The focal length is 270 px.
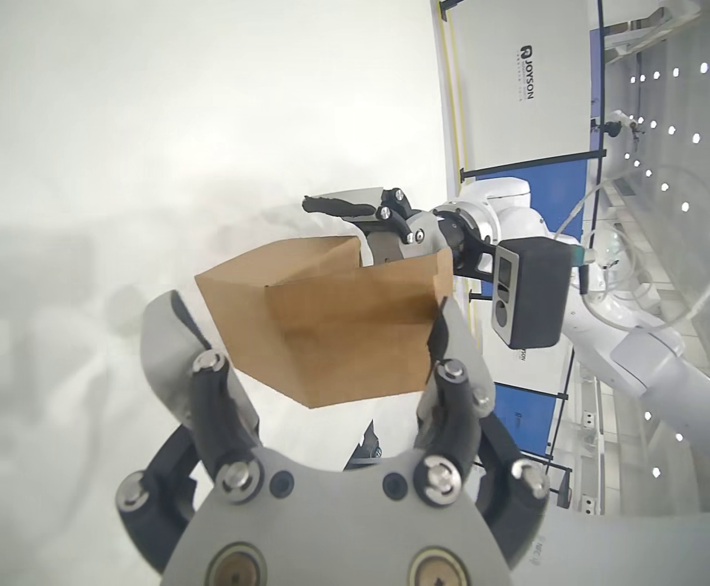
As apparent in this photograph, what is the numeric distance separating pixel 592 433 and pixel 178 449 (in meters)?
5.85

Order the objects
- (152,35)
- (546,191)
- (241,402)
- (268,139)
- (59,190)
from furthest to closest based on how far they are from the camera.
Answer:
(546,191) → (268,139) → (152,35) → (59,190) → (241,402)

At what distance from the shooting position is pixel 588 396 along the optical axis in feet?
12.45

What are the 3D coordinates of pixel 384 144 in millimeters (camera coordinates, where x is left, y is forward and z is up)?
(-60, 348, 205)

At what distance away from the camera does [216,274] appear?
0.16 meters

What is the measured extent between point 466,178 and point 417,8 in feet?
8.65

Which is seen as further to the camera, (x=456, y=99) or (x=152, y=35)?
(x=456, y=99)

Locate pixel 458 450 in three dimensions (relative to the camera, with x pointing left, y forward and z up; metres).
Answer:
(-0.030, 0.066, -0.039)

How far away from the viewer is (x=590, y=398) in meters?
3.79

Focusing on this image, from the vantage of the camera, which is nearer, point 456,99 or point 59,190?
point 59,190

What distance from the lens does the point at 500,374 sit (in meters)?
3.51

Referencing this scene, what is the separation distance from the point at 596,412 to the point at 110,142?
5746mm

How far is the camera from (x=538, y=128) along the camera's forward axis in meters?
2.06

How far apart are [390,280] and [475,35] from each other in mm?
3011

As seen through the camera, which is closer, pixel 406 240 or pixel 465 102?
pixel 406 240

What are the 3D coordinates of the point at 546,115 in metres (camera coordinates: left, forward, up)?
(-1.653, 1.985, 1.460)

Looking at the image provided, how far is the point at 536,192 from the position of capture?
2337mm

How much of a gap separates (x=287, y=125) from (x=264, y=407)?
0.785 ft

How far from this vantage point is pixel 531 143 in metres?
2.15

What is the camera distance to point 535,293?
15.0 cm

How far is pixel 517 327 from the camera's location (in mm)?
160

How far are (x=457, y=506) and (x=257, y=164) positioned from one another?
22.3cm

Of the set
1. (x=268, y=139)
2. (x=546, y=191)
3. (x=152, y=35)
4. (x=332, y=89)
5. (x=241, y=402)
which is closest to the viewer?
(x=241, y=402)
